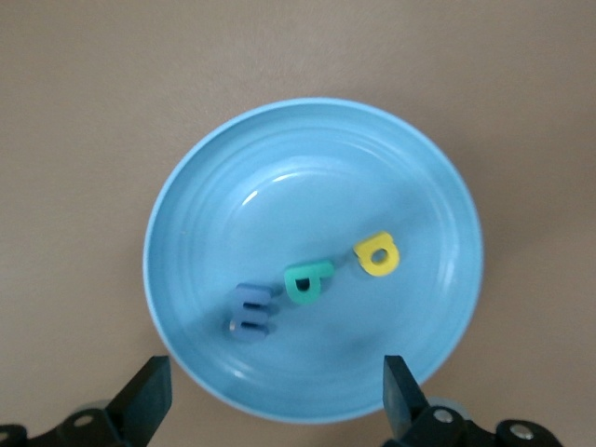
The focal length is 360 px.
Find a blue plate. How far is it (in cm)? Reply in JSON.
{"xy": [205, 214], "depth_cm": 21.9}
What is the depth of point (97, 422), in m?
0.103
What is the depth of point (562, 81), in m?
0.222
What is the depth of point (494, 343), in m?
0.254
